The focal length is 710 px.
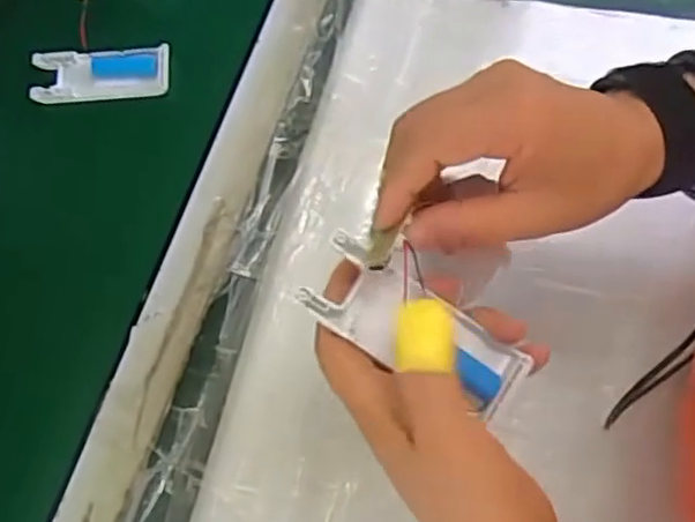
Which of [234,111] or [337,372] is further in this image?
[234,111]

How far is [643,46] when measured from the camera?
21.04 inches

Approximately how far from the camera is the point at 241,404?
48.3 centimetres

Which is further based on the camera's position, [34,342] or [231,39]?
[231,39]

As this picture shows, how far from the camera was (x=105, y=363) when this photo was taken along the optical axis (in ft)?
1.708

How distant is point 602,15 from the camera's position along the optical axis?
0.532 metres

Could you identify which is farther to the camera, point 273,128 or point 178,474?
point 273,128

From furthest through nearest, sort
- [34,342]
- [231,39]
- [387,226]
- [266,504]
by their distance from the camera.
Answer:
[231,39] → [34,342] → [266,504] → [387,226]

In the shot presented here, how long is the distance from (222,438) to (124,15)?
0.421m

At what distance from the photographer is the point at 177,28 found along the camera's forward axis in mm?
702

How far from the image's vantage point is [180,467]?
476mm

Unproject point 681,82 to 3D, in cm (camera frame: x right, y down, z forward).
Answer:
(14.9, -7.9, 31.8)

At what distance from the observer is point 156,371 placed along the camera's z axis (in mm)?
492

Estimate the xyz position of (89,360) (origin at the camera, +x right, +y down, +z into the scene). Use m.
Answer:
(-0.188, 0.073, 0.521)

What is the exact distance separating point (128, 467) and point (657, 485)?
1.135 feet

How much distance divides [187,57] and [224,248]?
11.72 inches

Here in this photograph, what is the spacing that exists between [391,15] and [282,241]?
0.202 m

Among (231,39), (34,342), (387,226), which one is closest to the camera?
(387,226)

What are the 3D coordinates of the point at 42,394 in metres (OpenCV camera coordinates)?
(-0.218, 0.095, 0.509)

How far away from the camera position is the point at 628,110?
30.4 centimetres

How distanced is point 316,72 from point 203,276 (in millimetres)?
178

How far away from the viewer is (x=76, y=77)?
1.832 feet

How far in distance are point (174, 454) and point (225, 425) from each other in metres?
0.038
